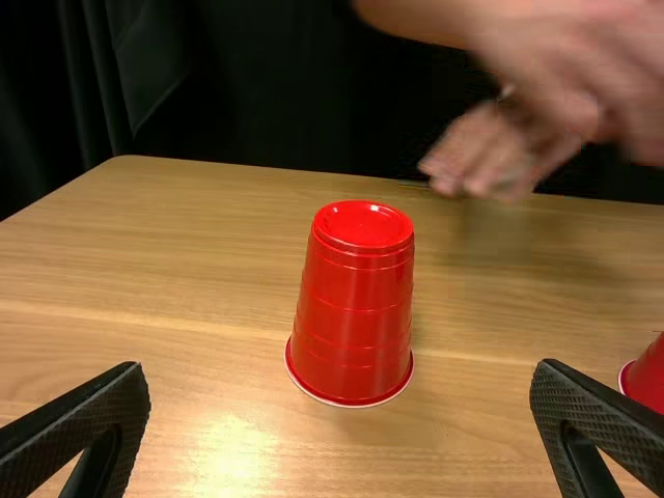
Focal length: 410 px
**Question:** So how far away from us is point x=291, y=427 in this picture?
**Answer:** 0.250 m

**Question:** I'd like the distance from the camera to point x=186, y=383.
**Answer:** 0.274 m

**Question:** Depth estimate for point x=105, y=459, please.
**Answer:** 0.067 m

**Question:** How much more remote from the camera is point x=253, y=129 than point x=404, y=470?
**Answer:** 0.403 m

**Question:** What's the camera depth reading for point x=387, y=481?
**Answer:** 0.226 m

**Question:** In this picture, how far from the camera is point x=402, y=314?
**Answer:** 0.244 m

**Question:** Compute the norm of the vector from point x=186, y=383 to point x=404, y=470.
**Answer:** 0.151 m

